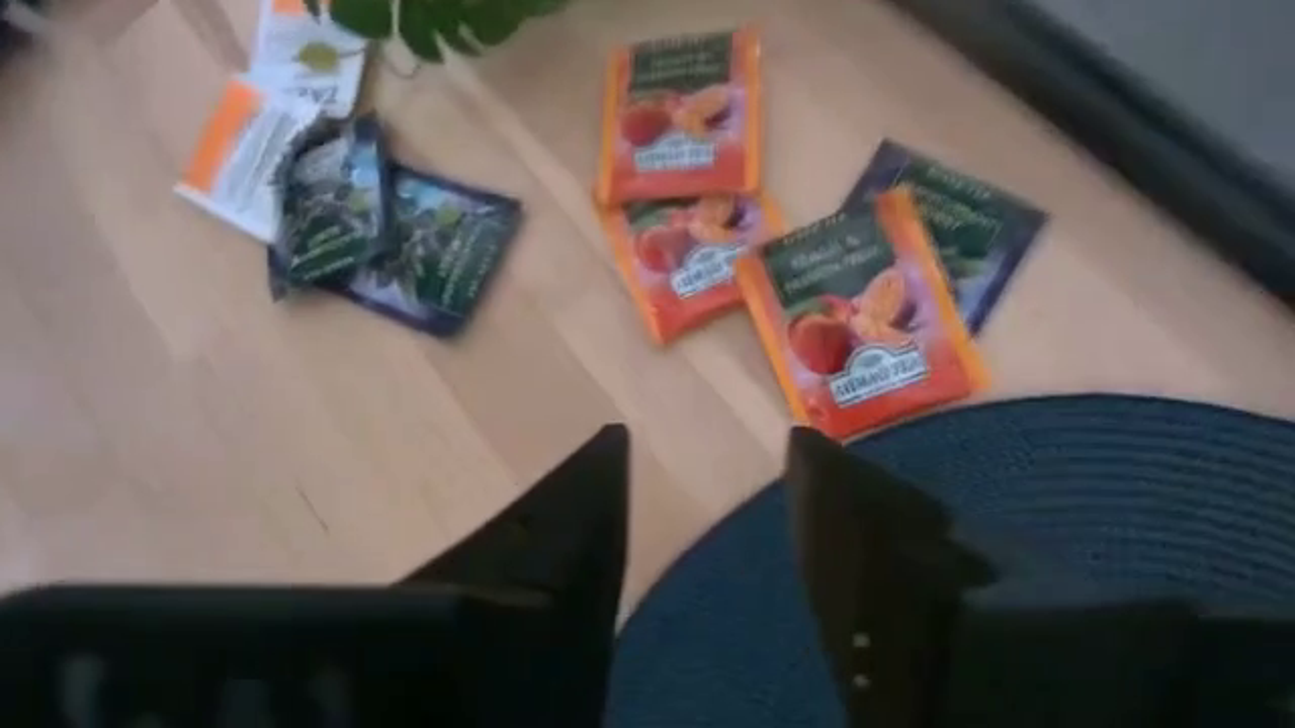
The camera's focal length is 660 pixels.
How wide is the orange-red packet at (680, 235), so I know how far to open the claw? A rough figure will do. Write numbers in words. Six centimetres.
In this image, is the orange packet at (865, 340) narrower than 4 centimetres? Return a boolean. False
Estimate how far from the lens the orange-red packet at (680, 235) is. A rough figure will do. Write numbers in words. Twenty-six centimetres.
